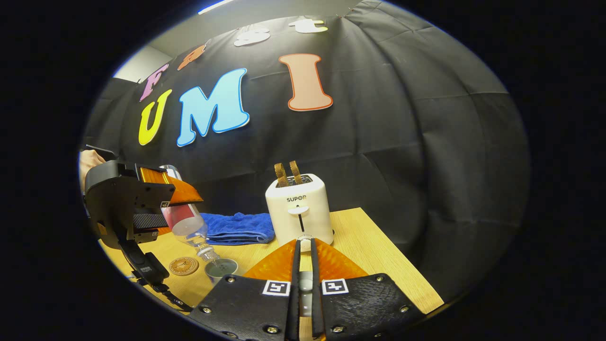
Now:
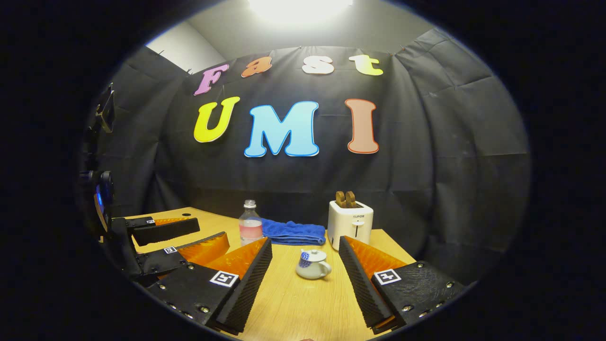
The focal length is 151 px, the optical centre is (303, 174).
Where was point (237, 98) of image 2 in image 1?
[170, 91]
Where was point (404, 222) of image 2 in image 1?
[389, 195]
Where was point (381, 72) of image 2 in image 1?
[326, 28]
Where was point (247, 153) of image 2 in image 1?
[179, 143]
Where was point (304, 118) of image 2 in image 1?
[231, 87]
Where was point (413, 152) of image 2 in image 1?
[380, 99]
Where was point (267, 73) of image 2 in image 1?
[199, 59]
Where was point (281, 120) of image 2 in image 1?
[207, 97]
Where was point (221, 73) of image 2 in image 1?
[162, 73]
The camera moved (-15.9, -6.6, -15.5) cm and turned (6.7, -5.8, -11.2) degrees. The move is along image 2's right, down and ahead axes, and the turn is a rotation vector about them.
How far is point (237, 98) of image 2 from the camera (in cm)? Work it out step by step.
Same point in image 1: (170, 91)
Lens distortion: too large to triangulate
Estimated depth ≈ 70.1 cm
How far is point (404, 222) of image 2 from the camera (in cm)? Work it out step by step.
Same point in image 1: (389, 195)
Lens distortion: too large to triangulate
Estimated depth ≈ 55.5 cm
